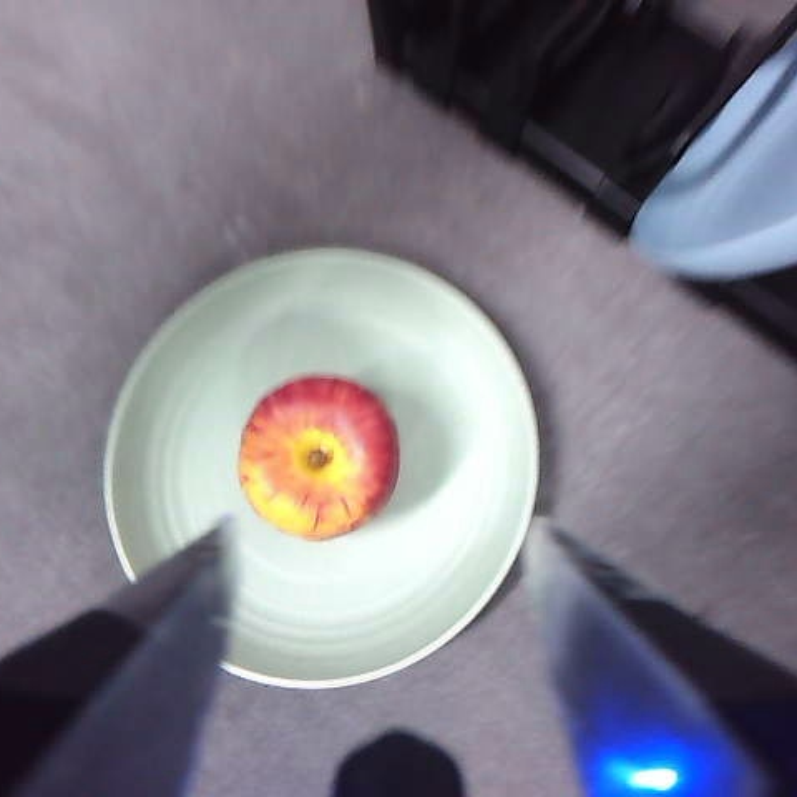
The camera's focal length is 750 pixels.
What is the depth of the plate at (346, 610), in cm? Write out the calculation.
Real size ≈ 19.4 cm
Opposite edges: (172, 317), (479, 609)
Size in the image = √((479 − 172)² + (609 − 317)²) = 424 px
Distance = focal length × real size ÷ size in the image = 750 × 19.4 ÷ 424 = 34.3 cm
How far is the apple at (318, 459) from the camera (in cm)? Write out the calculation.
Real size ≈ 6.6 cm
Opposite edges: (318, 376), (318, 538)
Size in the image = 538 − 376 = 162 px
Distance = focal length × real size ÷ size in the image = 750 × 6.6 ÷ 162 = 30.6 cm
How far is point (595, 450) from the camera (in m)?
0.352
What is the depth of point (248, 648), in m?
0.328
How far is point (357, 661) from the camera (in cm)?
32.0
